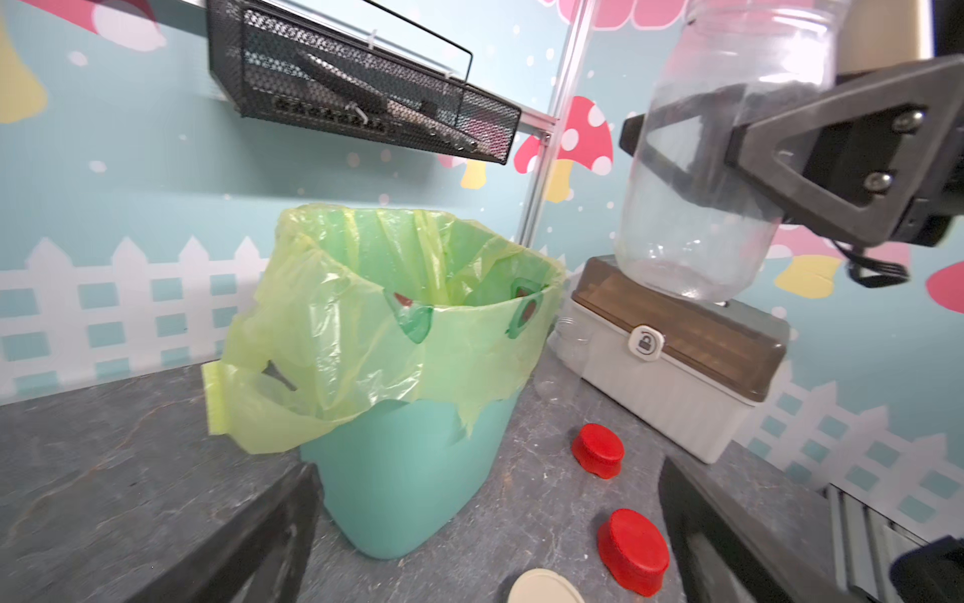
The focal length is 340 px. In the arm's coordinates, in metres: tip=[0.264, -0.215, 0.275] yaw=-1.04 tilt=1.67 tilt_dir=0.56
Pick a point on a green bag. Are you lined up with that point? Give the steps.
Green bag: pixel (395, 312)
Spot straight below the gripper: below the image
Offset right in the image: about -0.051 m
Offset up in the image: about 0.104 m
Image right, in the arm's axes = (cos(yaw), sin(yaw)) = (cos(-1.04), sin(-1.04)) = (0.506, -0.862)
Image up, in the arm's axes = (-sin(yaw), cos(yaw)) = (0.862, 0.506)
Move = offset right * image right + offset up * image up = -0.051 * (0.506, -0.862) + 0.104 * (0.862, 0.506) = (0.064, 0.097) m
Goal = tip + move = (0.264, -0.215) + (0.064, 0.097) = (0.328, -0.118) m
Distance to move = sqrt(0.064^2 + 0.097^2) = 0.116 m
Lined up (within 0.02 m)? 0.116 >= 0.02, so no
